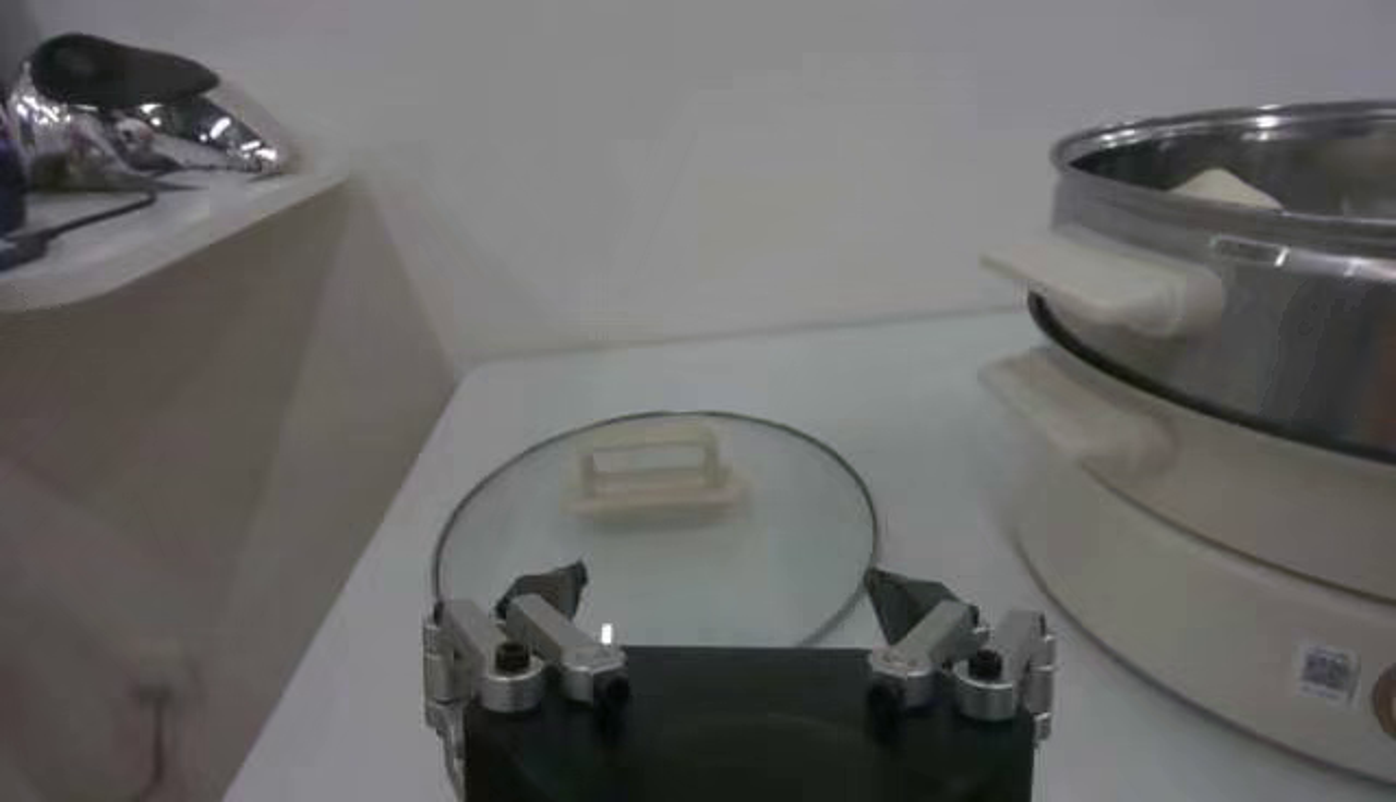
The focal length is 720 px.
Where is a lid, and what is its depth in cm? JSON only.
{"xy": [709, 511], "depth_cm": 47.8}
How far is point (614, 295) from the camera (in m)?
0.705
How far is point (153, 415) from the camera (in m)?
0.739
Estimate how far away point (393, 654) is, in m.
0.391
